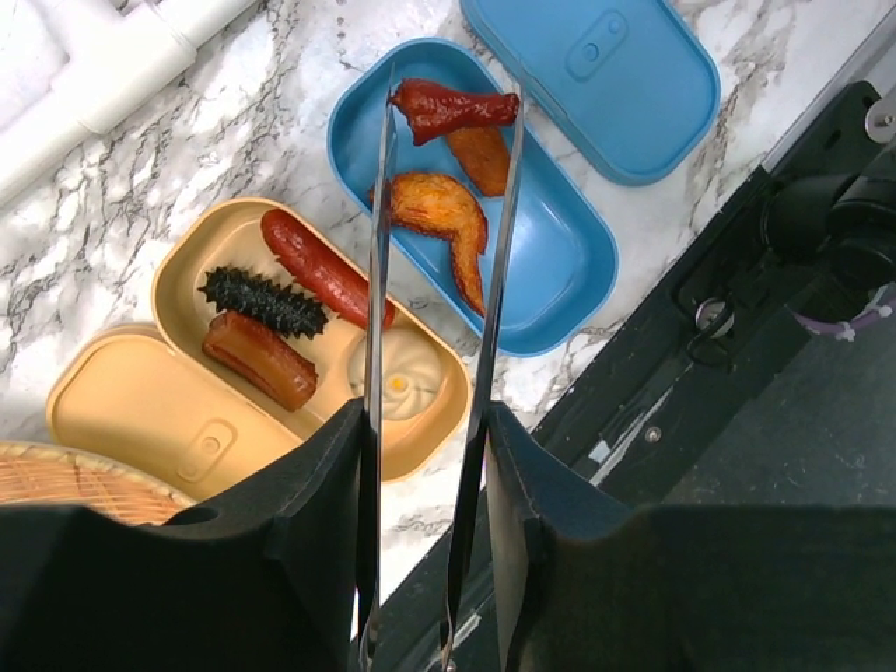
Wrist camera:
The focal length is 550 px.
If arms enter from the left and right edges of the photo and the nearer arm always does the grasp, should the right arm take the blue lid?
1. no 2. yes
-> 2
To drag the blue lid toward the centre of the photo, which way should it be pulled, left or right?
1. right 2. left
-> 2
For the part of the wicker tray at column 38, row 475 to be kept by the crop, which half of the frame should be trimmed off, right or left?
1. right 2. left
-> 1
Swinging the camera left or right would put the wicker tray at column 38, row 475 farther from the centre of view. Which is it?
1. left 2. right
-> 2
